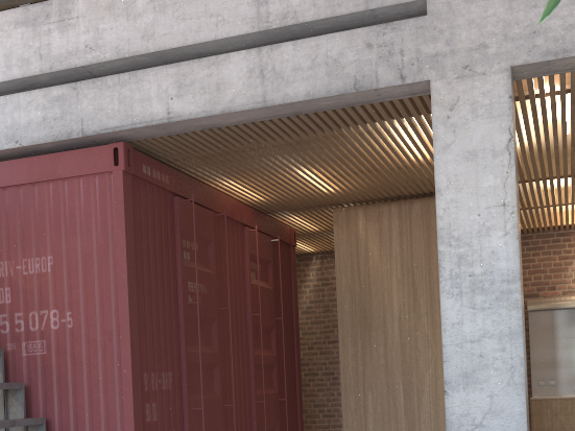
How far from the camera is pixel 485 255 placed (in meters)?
6.34

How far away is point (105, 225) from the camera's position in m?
7.36

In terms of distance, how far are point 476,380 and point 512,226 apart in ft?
3.43

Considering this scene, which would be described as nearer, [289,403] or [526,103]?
[526,103]

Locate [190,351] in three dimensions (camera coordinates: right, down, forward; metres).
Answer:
(-0.88, 1.22, 8.24)

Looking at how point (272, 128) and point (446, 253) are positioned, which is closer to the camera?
point (446, 253)

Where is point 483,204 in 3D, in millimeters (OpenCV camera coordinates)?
(1311, -61, 6402)

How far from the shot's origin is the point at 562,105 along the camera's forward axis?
7522 mm

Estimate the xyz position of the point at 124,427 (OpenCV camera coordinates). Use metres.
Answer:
(-1.28, 1.66, 7.03)

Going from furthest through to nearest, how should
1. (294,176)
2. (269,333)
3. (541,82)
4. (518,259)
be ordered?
(269,333) → (294,176) → (541,82) → (518,259)

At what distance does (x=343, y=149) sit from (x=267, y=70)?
5.59 ft

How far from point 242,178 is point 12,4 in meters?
2.72

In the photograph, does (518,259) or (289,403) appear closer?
(518,259)

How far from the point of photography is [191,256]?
338 inches

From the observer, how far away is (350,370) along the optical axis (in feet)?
34.2

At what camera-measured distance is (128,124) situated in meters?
7.30

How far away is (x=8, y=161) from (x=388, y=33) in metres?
3.24

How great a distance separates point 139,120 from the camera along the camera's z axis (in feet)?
23.9

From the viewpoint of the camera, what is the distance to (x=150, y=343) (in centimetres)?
754

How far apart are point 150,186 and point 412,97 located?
2.32 meters

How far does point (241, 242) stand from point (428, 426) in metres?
2.90

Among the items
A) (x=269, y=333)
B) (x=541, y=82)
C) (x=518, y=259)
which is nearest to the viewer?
(x=518, y=259)

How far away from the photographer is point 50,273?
24.5 feet
